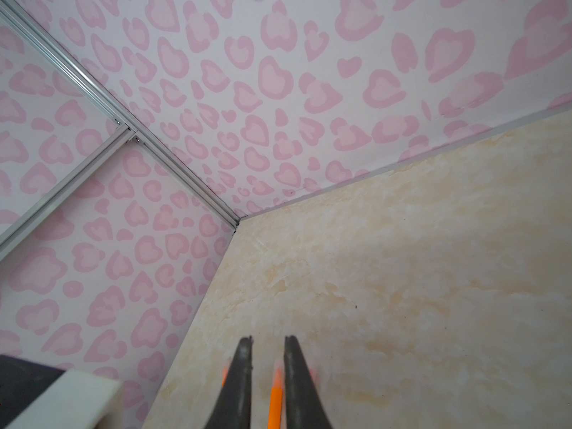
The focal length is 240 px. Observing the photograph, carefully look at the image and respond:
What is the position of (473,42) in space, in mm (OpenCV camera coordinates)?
(247, -215, 345)

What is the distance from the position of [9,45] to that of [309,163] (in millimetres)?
702

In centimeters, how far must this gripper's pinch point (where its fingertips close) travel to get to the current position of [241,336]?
39.6

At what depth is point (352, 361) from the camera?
302 mm

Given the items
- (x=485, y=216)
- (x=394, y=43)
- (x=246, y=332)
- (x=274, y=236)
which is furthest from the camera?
(x=274, y=236)

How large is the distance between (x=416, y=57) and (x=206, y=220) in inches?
25.19

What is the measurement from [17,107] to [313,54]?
0.627m

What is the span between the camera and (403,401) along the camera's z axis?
251 mm

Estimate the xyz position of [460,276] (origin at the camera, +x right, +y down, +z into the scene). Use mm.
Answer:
(196, 66, 291)

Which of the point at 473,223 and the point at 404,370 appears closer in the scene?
the point at 404,370

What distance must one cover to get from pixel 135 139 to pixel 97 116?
3.81 inches

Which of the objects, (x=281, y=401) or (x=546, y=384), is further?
(x=281, y=401)

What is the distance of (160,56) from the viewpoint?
0.481 m

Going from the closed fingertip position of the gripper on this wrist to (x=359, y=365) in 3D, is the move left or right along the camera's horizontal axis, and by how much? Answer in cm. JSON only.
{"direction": "right", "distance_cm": 9.5}

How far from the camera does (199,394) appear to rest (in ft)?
1.368

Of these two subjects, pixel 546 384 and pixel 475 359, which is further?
pixel 475 359

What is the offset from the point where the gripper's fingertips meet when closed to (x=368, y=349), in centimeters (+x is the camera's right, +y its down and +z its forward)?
(10.8, 10.2, 20.7)

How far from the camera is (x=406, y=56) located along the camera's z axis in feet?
1.228

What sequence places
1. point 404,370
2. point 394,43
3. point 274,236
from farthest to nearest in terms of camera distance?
1. point 274,236
2. point 394,43
3. point 404,370

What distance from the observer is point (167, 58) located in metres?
0.480

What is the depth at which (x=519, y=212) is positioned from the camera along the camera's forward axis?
297mm

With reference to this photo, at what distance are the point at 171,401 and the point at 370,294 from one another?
0.432 metres

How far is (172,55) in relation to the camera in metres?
0.472

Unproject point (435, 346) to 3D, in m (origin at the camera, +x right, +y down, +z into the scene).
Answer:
(0.153, 0.129, 0.264)

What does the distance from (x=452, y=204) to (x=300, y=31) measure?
0.335 meters

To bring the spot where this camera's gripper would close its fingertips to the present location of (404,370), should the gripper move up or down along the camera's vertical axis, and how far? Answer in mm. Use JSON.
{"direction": "down", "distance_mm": 105}

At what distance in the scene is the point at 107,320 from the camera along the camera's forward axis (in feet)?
1.711
